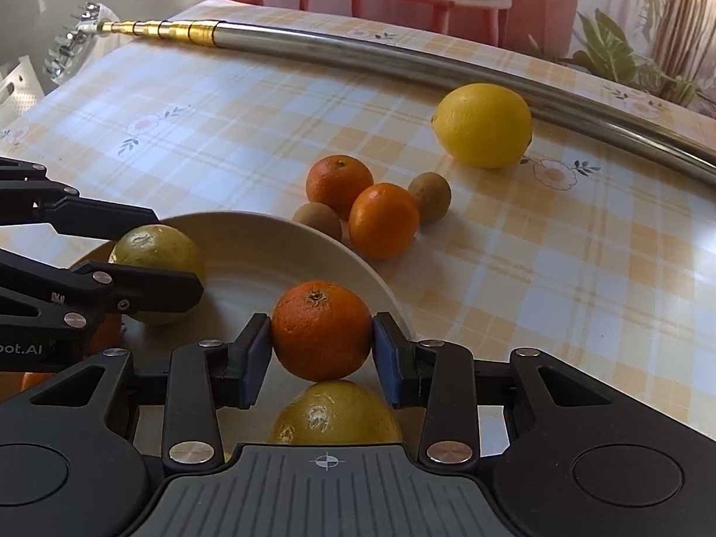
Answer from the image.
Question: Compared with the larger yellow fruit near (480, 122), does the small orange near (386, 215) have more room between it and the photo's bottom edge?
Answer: no

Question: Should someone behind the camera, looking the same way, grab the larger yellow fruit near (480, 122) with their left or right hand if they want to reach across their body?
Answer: left

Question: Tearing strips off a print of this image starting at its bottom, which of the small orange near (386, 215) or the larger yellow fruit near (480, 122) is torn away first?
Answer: the small orange

